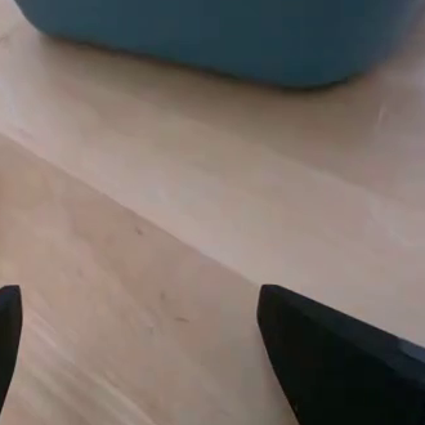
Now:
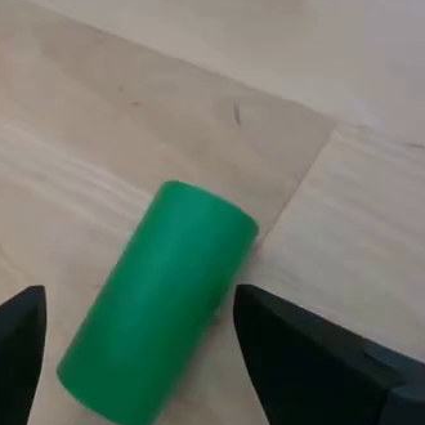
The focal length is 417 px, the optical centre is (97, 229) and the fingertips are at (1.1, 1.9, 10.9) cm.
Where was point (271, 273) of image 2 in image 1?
out of view
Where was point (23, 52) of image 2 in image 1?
[49, 224]
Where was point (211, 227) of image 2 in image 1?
out of view
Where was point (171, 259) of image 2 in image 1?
out of view
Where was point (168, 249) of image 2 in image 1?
out of view
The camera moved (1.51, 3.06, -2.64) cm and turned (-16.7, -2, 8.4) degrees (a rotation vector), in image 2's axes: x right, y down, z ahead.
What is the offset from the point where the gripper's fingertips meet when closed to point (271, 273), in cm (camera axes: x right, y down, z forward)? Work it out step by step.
Same point in image 1: out of view, so can't triangulate
Depth ≈ 11.7 cm
Right of the camera = (x - centre x) × depth / focal length = (271 - 97) × 11.7 / 417 = 4.9 cm
Down from the camera = (y - centre y) × depth / focal length = (273 - 229) × 11.7 / 417 = 1.2 cm
Offset = (right, down, depth) - fingertips = (4.9, 1.2, 11.7) - (1.1, 1.9, 10.9) = (3.8, -0.7, 0.8) cm
Between the fingers? maybe
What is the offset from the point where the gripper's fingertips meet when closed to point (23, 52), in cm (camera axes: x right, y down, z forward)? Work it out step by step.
Same point in image 1: (49, 224)
Lens distortion: small
With the camera's turn undone = (49, 224) rotated by (16.7, 2, -8.4) degrees = (52, 106)
Parallax in y = 106 - 52 = 54 px
Pixels from centre = 106 - 229 = -123 px
Depth = (focal length × move down - pixels from centre × move ahead) / parallax = (417 × 3.06 - (-123) × (-2.64)) / 54 = (1276.02 - 324.72) / 54 = 951.3 / 54 = 17.6 cm
Right of the camera = (x - centre x) × depth / focal length = (23 - 97) × 17.6 / 417 = -3.1 cm
Down from the camera = (y - centre y) × depth / focal length = (52 - 229) × 17.6 / 417 = -7.5 cm
Offset = (right, down, depth) - fingertips = (-3.1, -7.5, 17.6) - (1.1, 1.9, 10.9) = (-4.2, -9.4, 6.7) cm
Between the fingers? no
